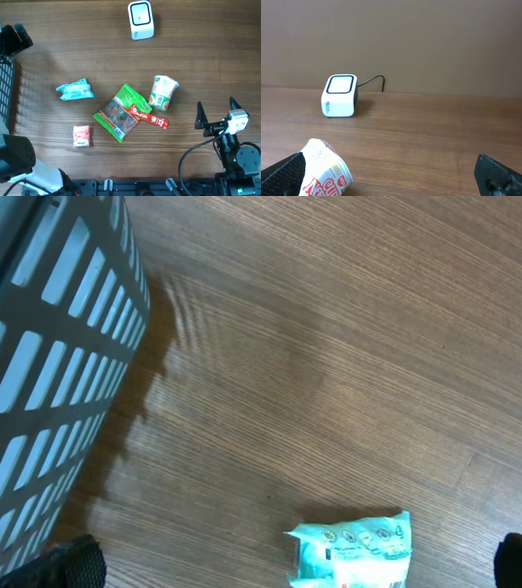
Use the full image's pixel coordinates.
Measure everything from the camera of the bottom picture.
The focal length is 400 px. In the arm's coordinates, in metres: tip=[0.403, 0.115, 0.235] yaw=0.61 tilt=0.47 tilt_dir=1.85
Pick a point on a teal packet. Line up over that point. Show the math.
Teal packet: at (352, 557)
Going straight down, the gripper lands at: (254, 451)
Gap right in the picture: about 0.077 m
Gap up in the picture: about -0.080 m
Picture right, in the arm's axes = (cos(yaw), sin(yaw)) = (cos(0.61), sin(0.61)) = (0.820, 0.573)
Picture up, in the arm's axes = (-sin(yaw), cos(yaw)) = (-0.573, 0.820)
Move = gap right * picture right + gap up * picture up = 0.077 * (0.820, 0.573) + (-0.080) * (-0.573, 0.820) = (0.109, -0.021) m
Target = tip + move = (0.403, 0.115) + (0.109, -0.021) = (0.512, 0.094) m
Distance to move = sqrt(0.109^2 + (-0.021)^2) = 0.111 m
Lined up before moving (within 0.02 m)? 0.111 >= 0.02, so no
